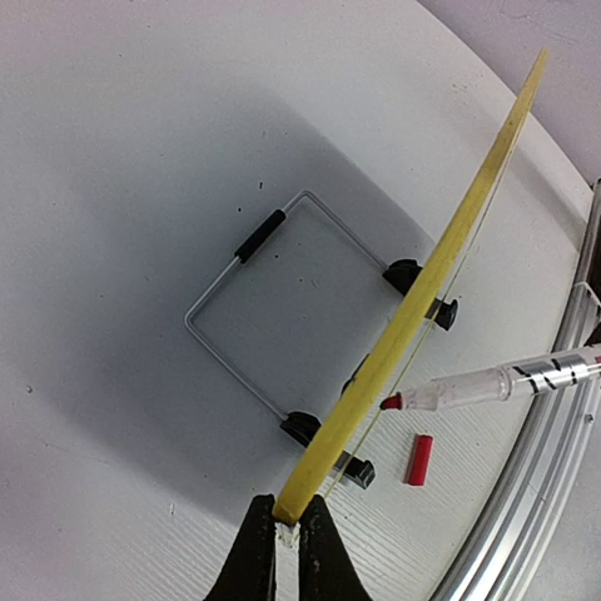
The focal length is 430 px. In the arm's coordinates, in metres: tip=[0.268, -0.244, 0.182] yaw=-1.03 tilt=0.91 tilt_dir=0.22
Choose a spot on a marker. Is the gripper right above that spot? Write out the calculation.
Marker: at (557, 369)
Going straight down, the gripper lands at: (186, 476)
Gap right in the image ≈ 0.062 m
Gap up in the image ≈ 0.030 m
Image right, in the arm's axes = (cos(yaw), sin(yaw)) = (cos(-1.03), sin(-1.03)) = (0.515, -0.857)
Image up, in the arm's axes = (-sin(yaw), cos(yaw)) = (0.857, 0.515)
Move = gap right × image right + gap up × image up = 0.062 × (0.515, -0.857) + 0.030 × (0.857, 0.515) = (0.058, -0.038) m
Goal = tip + move = (0.268, -0.244) + (0.058, -0.038) = (0.326, -0.282) m
Length of the move = √(0.058² + (-0.038)²) = 0.069 m
Lined up (within 0.02 m)? 0.069 ≥ 0.02, so no
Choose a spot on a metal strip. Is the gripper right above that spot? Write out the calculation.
Metal strip: at (498, 557)
Going straight down, the gripper lands at: (186, 476)
Gap right in the image ≈ 0.270 m
Gap up in the image ≈ -0.091 m
Image right, in the arm's axes = (cos(yaw), sin(yaw)) = (cos(-1.03), sin(-1.03)) = (0.515, -0.857)
Image up, in the arm's axes = (-sin(yaw), cos(yaw)) = (0.857, 0.515)
Move = gap right × image right + gap up × image up = 0.270 × (0.515, -0.857) + (-0.091) × (0.857, 0.515) = (0.061, -0.278) m
Goal = tip + move = (0.268, -0.244) + (0.061, -0.278) = (0.329, -0.522) m
Length of the move = √(0.061² + (-0.278)²) = 0.285 m
Lined up (within 0.02 m)? 0.285 ≥ 0.02, so no
